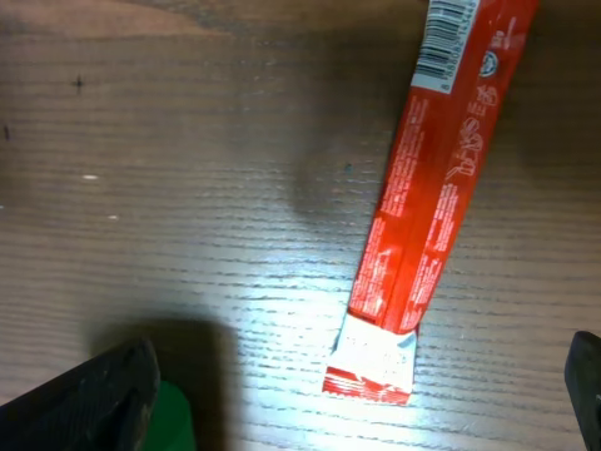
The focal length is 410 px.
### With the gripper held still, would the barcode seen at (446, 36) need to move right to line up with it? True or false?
False.

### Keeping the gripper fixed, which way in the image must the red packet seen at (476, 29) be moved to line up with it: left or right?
left

